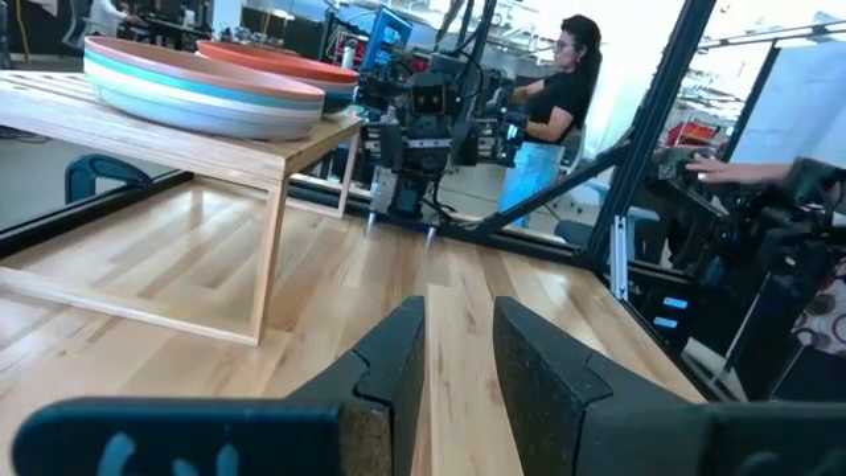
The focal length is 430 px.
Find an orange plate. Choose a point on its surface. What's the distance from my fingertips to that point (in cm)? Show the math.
Where the fingertips would meet: pixel (465, 316), depth: about 11.0 cm
Orange plate: pixel (242, 57), depth: about 45.9 cm
Forward = object depth - fingertip depth = 45.9 - 11.0 = 34.9 cm
Right of the fingertips: about -20.8 cm
Down from the fingertips: about -21.8 cm
Total distance = sqrt(forward^2 + right^2 + down^2) = sqrt(34.9^2 + (-20.8)^2 + (-21.8)^2) = 46.1 cm
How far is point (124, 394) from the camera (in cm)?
29.1
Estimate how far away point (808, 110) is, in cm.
218.1
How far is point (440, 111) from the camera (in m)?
0.575
